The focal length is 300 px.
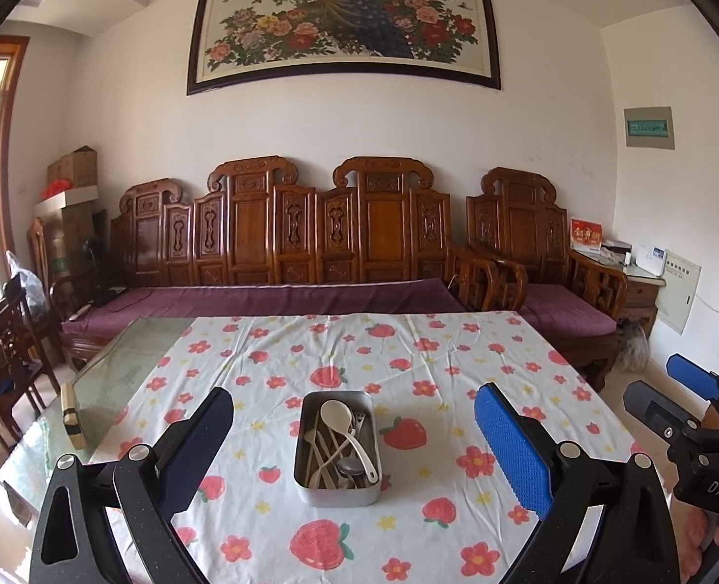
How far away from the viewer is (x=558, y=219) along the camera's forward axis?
59.80 inches

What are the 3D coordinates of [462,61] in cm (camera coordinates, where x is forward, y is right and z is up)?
(126.6, 58.3, 130.9)

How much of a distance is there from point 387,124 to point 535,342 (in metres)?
1.284

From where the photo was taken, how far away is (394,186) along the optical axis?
1498 mm

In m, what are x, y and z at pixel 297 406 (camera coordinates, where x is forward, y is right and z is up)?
(0.556, -0.122, -0.226)

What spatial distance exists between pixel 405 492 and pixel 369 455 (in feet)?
0.311

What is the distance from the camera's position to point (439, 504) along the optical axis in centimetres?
34.8

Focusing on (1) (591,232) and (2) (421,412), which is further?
(1) (591,232)

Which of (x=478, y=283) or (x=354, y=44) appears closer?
(x=478, y=283)

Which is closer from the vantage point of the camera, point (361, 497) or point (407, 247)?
point (361, 497)

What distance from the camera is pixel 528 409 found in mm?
521

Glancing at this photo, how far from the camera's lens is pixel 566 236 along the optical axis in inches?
60.34

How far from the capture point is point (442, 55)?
4.123 ft

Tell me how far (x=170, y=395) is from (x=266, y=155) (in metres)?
1.341

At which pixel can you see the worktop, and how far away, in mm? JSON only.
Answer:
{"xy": [454, 363], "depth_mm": 695}

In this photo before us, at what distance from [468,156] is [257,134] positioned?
1159 mm

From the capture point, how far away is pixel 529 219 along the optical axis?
152.2 cm

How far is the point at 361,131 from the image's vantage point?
144.1 cm

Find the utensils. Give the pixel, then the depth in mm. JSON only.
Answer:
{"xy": [339, 440], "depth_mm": 471}
